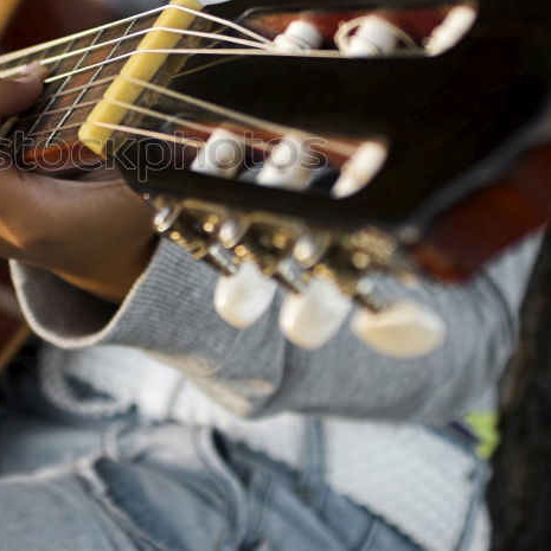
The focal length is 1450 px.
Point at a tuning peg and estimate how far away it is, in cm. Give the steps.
Position in the image: (399, 330)
Endpoints: (352, 326), (446, 333)
Apparent size = sqrt((446 - 352)^2 + (333 - 326)^2) = 94 px
True size: about 2.4 cm
Distance = focal length * true size / apparent size = 1450 * 2.4 / 94 = 37.0 cm
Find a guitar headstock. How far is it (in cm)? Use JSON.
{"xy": [370, 134], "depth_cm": 39.0}
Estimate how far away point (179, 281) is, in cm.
53.1
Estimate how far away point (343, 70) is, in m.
0.412
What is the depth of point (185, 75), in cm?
44.7
